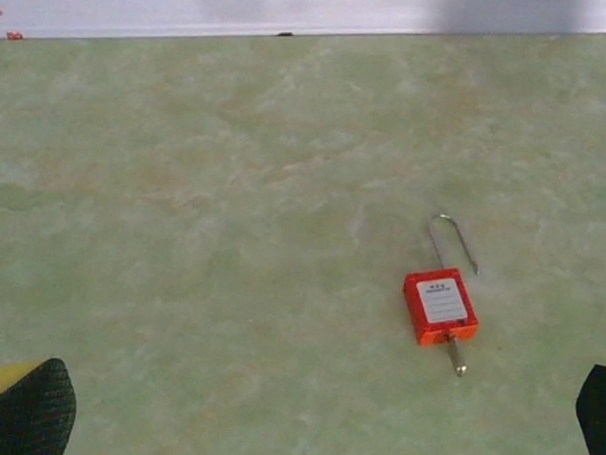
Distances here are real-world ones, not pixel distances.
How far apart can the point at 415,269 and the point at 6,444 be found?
1.109 feet

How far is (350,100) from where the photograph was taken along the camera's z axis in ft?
1.64

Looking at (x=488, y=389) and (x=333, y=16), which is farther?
(x=333, y=16)

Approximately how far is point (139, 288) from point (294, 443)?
154mm

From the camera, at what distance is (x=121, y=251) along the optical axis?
0.41 metres

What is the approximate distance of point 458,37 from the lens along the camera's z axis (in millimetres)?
557

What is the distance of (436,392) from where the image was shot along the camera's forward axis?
0.34 meters

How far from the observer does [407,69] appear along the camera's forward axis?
1.725 feet

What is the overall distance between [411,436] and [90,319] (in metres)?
0.23

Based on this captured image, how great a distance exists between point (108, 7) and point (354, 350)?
1.385 ft

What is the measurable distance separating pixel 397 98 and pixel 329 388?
284 mm

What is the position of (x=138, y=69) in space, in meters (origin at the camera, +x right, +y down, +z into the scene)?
(-0.166, -0.159, 0.527)

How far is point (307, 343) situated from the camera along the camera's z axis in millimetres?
362

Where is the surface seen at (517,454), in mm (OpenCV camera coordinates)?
(129, 136, 321)

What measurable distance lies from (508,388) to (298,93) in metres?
0.32

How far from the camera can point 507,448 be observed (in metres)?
0.32

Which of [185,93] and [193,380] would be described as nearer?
[193,380]

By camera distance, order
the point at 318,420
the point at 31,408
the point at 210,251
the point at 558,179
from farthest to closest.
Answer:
the point at 558,179, the point at 210,251, the point at 318,420, the point at 31,408

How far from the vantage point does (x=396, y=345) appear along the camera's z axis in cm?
36.1

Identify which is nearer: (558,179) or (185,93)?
(558,179)

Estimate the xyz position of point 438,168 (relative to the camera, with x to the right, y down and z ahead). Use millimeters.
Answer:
(117, -50, 449)

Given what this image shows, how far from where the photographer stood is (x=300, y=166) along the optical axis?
452 millimetres

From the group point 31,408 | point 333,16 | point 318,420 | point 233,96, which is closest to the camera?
point 31,408
